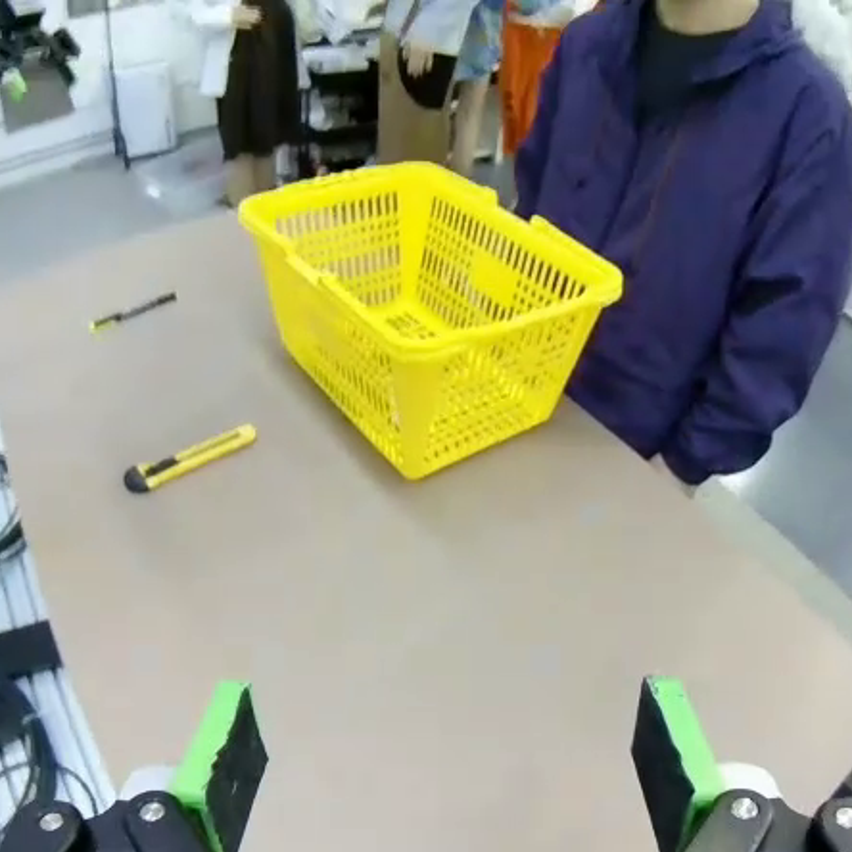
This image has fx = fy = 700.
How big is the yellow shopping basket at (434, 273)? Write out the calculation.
Physical span ≈ 38.2 cm
Opposite edges: (241, 214), (559, 396)
Span in pixels = √((559 - 241)² + (396 - 214)²) = 366 px
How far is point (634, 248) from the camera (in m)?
0.779
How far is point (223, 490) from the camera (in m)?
0.659
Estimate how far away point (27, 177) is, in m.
3.461
